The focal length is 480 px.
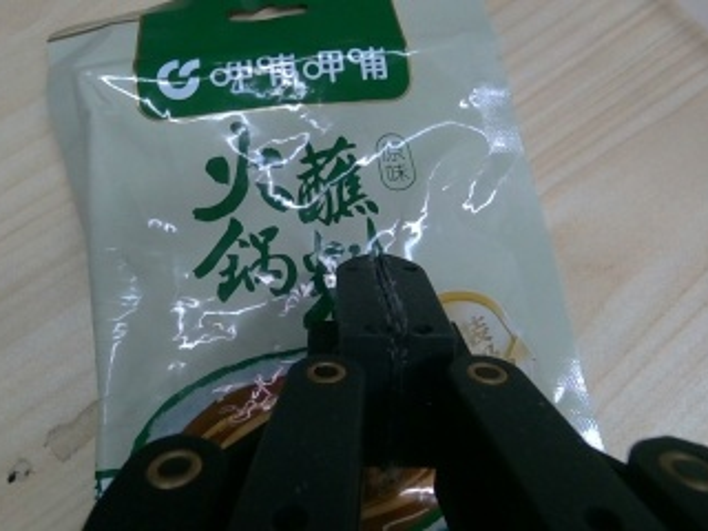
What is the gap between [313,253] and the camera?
4.32 inches

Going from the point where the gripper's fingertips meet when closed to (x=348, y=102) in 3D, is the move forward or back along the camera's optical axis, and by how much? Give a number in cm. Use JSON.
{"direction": "forward", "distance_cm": 2.1}

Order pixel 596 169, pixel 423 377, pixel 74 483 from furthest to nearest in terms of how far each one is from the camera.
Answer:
pixel 596 169, pixel 74 483, pixel 423 377

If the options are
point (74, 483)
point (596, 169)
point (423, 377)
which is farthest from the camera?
point (596, 169)

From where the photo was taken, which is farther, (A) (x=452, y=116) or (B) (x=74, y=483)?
(A) (x=452, y=116)

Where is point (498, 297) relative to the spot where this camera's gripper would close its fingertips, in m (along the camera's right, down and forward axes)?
(0.032, 0.001, 0.010)

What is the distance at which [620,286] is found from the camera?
12.5cm

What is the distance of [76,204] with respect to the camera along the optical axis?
13.1 cm

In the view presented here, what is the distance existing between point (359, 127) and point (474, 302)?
0.186 feet

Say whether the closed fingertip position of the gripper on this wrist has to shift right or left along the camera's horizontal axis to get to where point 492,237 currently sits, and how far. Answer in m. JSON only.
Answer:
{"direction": "right", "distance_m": 0.031}

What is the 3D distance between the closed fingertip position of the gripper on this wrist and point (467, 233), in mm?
33

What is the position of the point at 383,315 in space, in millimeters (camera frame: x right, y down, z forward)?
(5, 8, 82)

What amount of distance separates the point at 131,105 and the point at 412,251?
0.087 m

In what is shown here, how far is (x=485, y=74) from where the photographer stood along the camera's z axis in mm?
141

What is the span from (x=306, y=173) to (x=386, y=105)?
0.101 feet

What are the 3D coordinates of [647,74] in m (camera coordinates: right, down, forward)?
(0.085, -0.056, 0.142)

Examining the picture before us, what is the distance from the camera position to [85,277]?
126 millimetres

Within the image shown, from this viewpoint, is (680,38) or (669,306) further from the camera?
(680,38)

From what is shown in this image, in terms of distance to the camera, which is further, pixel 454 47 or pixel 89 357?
pixel 454 47

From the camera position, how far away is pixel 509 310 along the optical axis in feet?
0.402

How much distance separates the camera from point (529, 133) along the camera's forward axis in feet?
0.449

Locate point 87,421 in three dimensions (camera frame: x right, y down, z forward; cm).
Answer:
(-6.6, 3.9, 11.6)

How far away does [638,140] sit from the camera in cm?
13.6

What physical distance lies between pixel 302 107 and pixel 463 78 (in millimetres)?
47

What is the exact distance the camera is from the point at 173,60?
132mm

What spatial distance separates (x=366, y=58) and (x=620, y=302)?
0.311ft

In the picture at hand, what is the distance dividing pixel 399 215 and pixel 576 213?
0.048 meters
